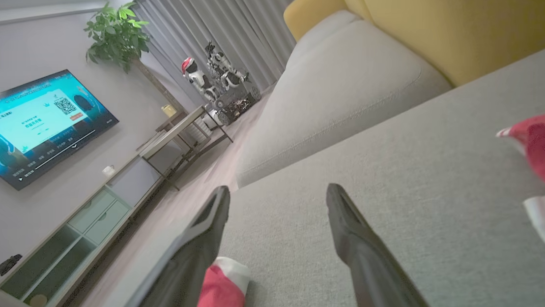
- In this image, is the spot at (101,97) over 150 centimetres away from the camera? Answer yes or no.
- yes
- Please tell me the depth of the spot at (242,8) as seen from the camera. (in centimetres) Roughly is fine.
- approx. 341 centimetres
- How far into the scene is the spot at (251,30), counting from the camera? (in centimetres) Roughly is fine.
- approx. 352 centimetres
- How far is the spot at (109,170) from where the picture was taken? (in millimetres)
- approx. 2329 millimetres
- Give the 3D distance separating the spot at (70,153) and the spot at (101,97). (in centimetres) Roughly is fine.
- approx. 89 centimetres
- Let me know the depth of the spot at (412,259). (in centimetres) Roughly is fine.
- approx. 16 centimetres
